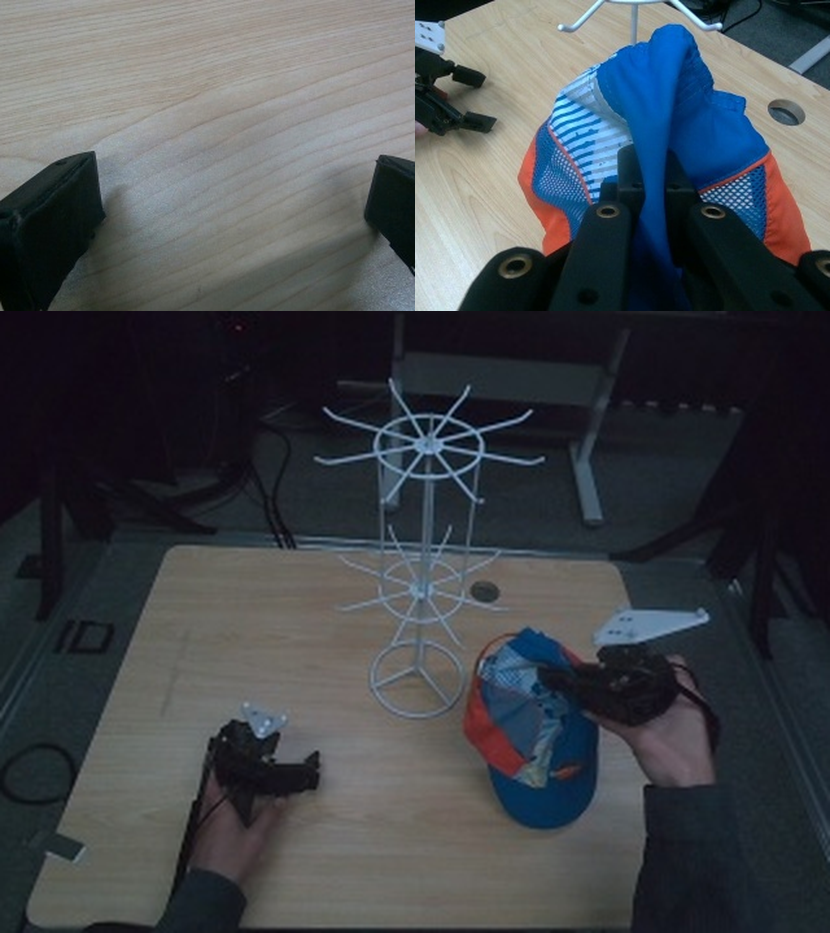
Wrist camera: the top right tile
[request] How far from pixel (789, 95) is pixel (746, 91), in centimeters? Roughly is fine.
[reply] About 6 cm apart.
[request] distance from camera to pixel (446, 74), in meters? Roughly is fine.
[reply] It's about 0.38 m away.
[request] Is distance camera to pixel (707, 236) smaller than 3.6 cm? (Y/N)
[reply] N.
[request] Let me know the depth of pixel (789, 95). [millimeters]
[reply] Maybe 418 mm.
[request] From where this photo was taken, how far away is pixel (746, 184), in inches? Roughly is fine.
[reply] Its depth is about 5 in.
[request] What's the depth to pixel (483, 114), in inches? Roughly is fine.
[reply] Around 16 in.
